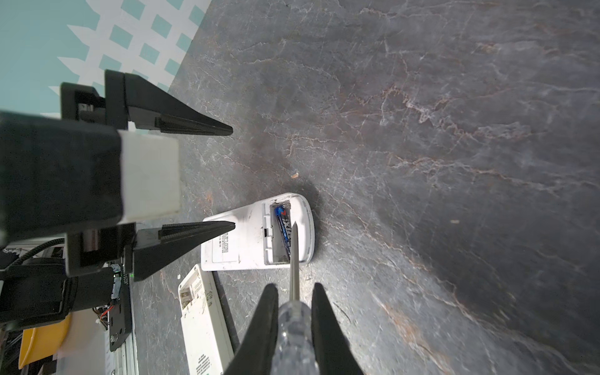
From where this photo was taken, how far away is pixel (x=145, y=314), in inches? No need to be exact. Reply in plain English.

Relative to the camera, pixel (x=145, y=314) sits at a depth of 13 in.

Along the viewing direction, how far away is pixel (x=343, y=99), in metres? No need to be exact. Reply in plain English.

In this image, the depth of pixel (x=343, y=99) is roughly 0.18 m.

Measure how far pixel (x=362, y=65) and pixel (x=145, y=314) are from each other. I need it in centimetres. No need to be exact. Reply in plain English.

Pixel (x=362, y=65) and pixel (x=145, y=314) sit about 43 cm from each other.

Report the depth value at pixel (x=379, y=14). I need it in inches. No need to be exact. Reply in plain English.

The camera sees pixel (x=379, y=14) at a depth of 7 in.

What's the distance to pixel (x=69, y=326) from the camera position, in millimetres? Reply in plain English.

The distance from the camera to pixel (x=69, y=326) is 569 mm.

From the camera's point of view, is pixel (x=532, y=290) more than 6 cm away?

yep

